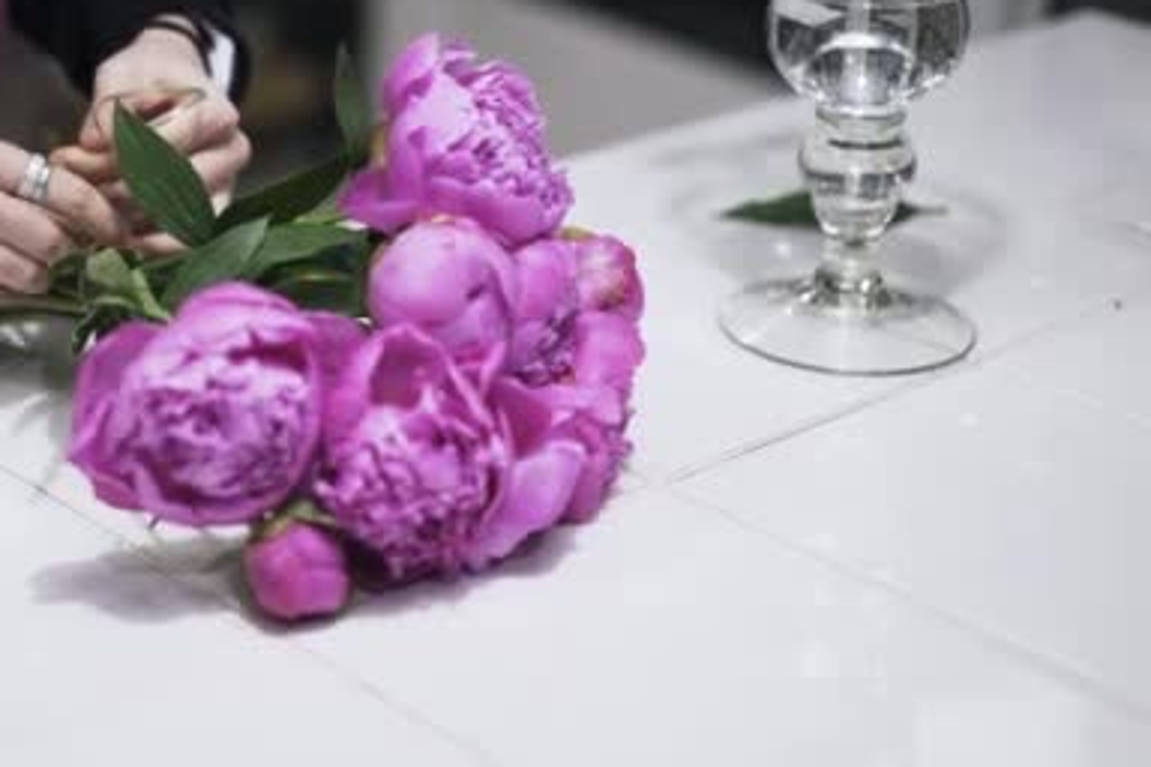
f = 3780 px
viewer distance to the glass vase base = 1.6 m.
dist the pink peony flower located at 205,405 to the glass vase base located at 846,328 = 0.4 m.
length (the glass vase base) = 0.1 m.
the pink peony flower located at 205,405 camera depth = 1.3 m.
